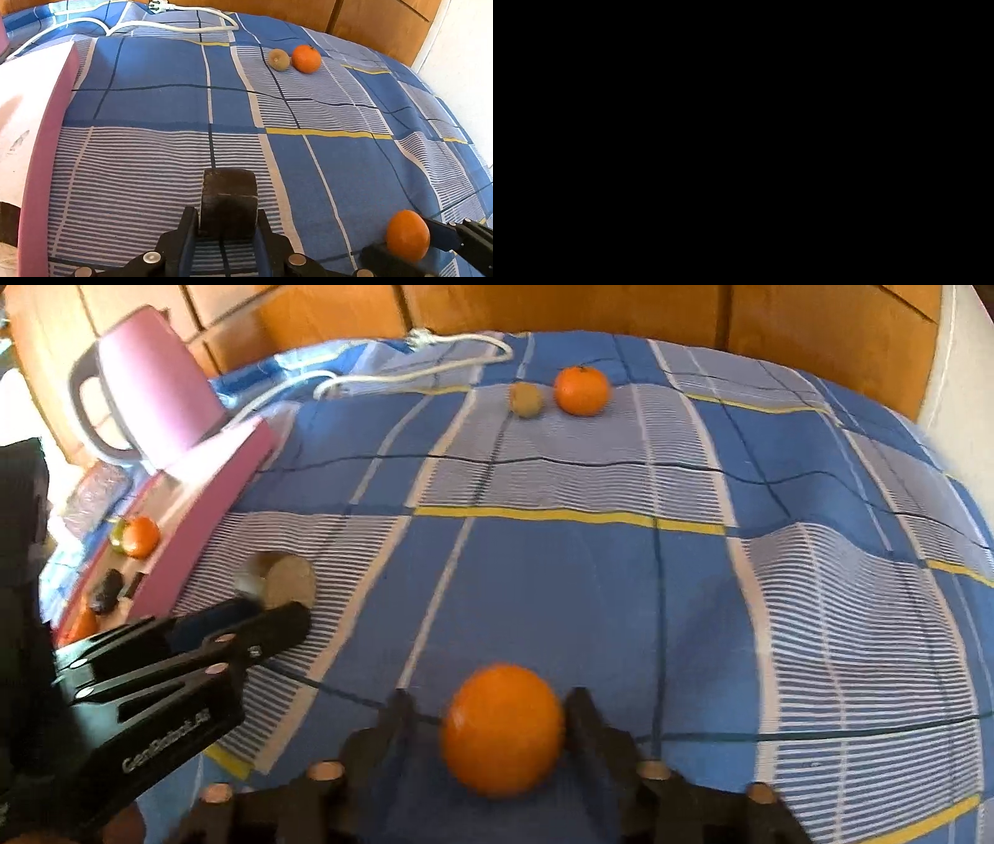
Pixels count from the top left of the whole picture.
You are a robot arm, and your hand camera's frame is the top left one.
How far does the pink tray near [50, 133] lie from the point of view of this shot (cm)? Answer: approx. 11.9 cm
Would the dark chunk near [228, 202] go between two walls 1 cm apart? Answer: no
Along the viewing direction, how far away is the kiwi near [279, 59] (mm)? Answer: approx. 244 mm
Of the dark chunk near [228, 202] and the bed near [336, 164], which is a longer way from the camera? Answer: the bed
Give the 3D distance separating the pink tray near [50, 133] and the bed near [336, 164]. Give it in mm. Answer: approx. 212 mm
